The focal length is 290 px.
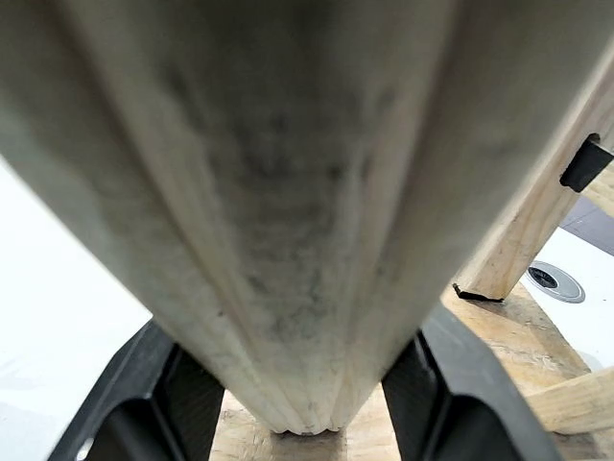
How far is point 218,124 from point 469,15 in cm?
3.0

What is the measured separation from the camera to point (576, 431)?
128 millimetres

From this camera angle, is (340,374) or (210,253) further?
(340,374)

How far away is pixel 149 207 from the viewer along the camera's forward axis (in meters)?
0.042

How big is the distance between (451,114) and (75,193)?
51 mm

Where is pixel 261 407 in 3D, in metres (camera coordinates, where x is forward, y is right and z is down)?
(0.083, -0.012, 0.045)

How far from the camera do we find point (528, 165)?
0.041m

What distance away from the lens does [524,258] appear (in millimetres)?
209

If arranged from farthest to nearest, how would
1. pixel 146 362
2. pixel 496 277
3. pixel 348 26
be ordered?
pixel 496 277, pixel 146 362, pixel 348 26

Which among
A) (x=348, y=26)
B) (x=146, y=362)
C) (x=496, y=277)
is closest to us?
(x=348, y=26)

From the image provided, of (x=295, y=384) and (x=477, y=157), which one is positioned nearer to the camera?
(x=477, y=157)

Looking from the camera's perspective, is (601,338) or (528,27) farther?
(601,338)

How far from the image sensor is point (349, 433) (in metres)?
0.108

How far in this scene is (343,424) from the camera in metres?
0.092

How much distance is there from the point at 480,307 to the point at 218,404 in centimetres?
19.6

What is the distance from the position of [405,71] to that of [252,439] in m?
0.117

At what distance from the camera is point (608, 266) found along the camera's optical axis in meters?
0.307

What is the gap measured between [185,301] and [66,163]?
28mm

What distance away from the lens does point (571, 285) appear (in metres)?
0.275

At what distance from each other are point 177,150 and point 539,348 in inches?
9.11

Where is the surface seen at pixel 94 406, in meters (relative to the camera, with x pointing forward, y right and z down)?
(0.056, -0.041, 0.031)

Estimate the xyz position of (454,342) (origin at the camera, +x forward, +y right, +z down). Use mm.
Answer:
(63, 32, 20)

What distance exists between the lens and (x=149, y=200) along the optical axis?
0.137ft
